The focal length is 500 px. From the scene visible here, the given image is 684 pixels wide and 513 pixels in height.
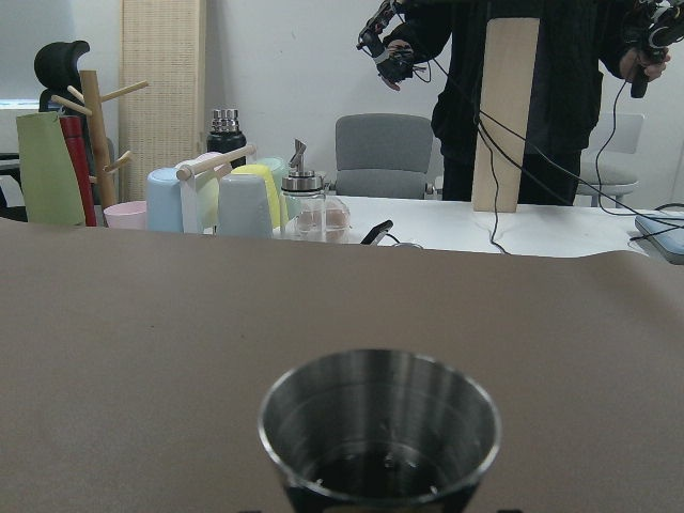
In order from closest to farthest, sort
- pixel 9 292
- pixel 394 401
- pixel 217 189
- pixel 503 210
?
pixel 394 401, pixel 9 292, pixel 217 189, pixel 503 210

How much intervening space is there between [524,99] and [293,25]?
1527 mm

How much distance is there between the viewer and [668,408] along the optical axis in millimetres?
287

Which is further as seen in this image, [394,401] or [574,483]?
[574,483]

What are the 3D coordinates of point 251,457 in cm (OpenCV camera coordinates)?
(-4.5, 9.9, 24.9)

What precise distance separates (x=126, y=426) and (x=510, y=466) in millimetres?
202

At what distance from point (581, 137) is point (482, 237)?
24.56 inches

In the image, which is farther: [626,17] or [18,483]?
[626,17]

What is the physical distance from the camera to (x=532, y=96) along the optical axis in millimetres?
1304

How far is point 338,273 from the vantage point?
1.583 feet

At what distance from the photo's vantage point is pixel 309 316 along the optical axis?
39.6 centimetres

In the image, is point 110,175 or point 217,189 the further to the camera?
point 110,175

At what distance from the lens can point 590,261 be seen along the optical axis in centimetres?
50.8

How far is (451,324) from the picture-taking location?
38.4 cm

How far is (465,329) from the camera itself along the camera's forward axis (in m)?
0.377

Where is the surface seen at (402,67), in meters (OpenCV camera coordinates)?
(0.155, -0.497, 1.288)

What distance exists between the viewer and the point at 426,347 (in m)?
0.351

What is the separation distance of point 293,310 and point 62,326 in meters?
0.175

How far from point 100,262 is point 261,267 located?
16.5 centimetres

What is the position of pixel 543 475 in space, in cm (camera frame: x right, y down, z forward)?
(9.7, 10.4, 23.9)

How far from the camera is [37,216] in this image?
2.195 ft

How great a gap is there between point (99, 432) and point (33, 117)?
52.6 cm

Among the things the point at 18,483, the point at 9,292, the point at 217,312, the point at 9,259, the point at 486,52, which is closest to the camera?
the point at 18,483
